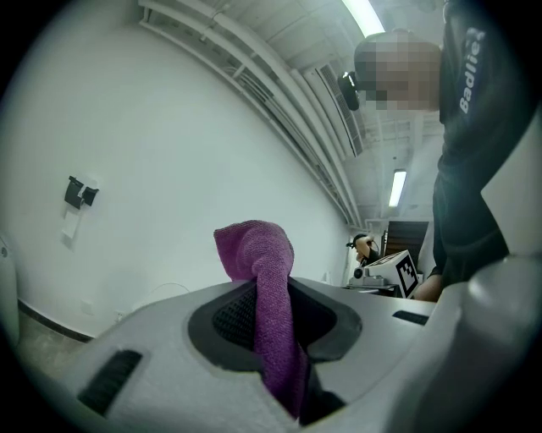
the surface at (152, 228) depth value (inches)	24.8
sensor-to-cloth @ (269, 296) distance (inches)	3.4
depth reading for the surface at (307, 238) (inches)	76.4
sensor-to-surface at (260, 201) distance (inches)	49.7
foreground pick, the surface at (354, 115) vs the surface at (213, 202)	surface at (213, 202)
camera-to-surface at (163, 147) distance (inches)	25.4
